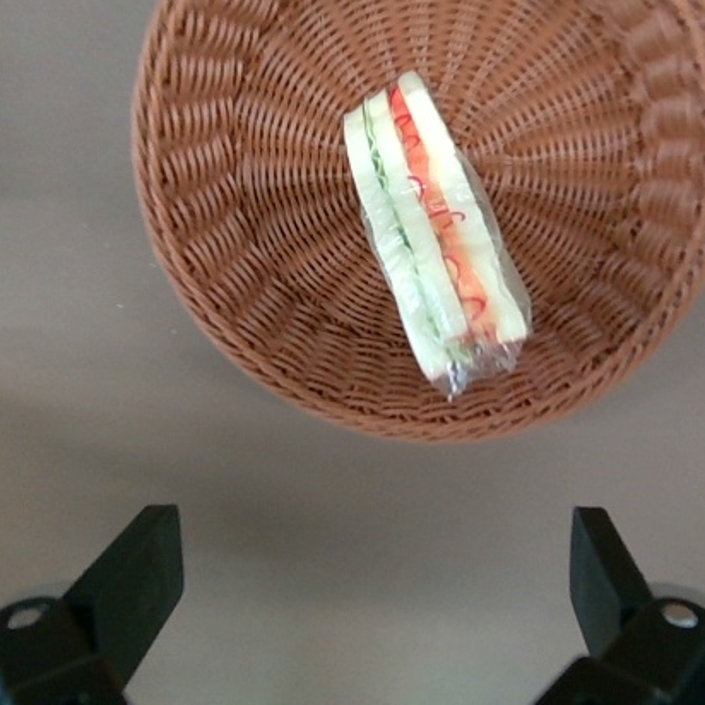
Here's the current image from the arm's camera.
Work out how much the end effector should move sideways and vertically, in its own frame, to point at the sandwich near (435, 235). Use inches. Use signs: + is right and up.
[+0.6, +2.3]
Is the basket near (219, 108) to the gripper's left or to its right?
left
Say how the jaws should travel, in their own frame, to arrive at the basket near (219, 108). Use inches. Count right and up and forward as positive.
[-3.9, +4.8, +8.5]
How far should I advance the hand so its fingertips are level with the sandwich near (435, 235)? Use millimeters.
144
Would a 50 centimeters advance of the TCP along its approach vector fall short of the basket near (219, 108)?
no
